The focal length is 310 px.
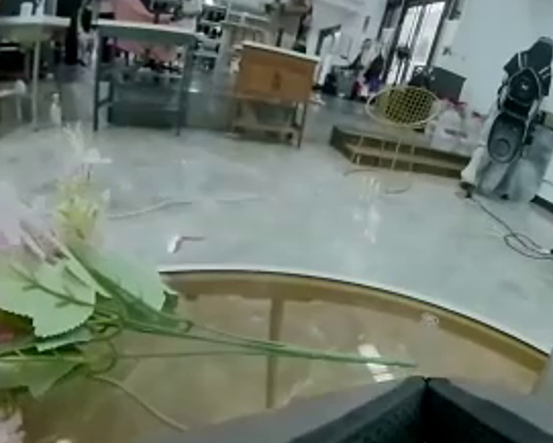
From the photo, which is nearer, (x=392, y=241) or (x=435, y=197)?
(x=392, y=241)

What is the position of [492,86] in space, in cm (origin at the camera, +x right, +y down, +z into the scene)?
(247.2, -175.1, 294.7)

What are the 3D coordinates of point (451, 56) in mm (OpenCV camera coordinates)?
(2049, -2217, 3250)

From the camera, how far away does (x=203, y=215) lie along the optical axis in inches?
54.41

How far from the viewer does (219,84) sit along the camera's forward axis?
2.803 m

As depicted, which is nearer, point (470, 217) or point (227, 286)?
point (227, 286)

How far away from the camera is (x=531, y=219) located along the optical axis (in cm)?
189.0

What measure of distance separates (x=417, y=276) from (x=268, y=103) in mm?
2151

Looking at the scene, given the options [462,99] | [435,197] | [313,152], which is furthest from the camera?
[462,99]

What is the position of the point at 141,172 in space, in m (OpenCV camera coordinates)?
(-0.724, -0.252, 1.759)

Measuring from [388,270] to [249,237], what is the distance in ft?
1.789

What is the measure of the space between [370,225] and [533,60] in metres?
2.054

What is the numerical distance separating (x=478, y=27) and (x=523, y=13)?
748 millimetres

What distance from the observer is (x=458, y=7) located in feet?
12.935

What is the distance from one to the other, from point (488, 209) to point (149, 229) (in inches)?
85.90

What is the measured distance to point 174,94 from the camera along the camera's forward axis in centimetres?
276.9

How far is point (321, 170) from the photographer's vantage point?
7.188ft

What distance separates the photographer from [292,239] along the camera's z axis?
126.1cm

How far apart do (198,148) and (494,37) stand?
3.662 meters

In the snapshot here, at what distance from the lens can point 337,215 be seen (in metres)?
1.526

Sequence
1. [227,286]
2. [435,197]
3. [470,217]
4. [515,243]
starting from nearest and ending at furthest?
1. [227,286]
2. [515,243]
3. [470,217]
4. [435,197]

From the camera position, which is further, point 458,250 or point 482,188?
point 482,188

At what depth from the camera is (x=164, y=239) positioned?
3.893 feet
